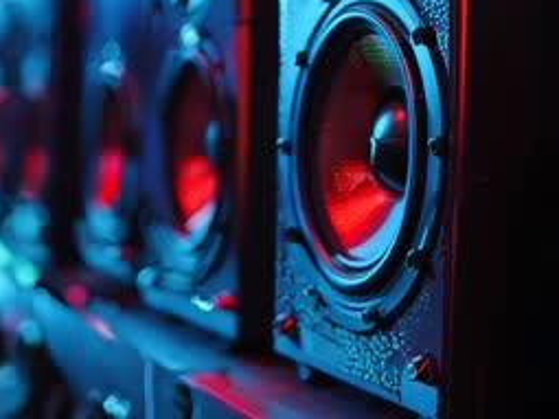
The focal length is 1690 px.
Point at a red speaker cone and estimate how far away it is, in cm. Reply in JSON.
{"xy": [362, 150], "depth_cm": 87.6}
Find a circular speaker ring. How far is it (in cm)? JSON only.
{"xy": [369, 148], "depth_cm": 86.3}
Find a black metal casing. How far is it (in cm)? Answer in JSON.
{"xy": [224, 60], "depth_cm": 101.2}
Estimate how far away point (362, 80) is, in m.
0.873
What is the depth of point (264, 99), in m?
1.000
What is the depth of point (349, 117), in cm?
88.4
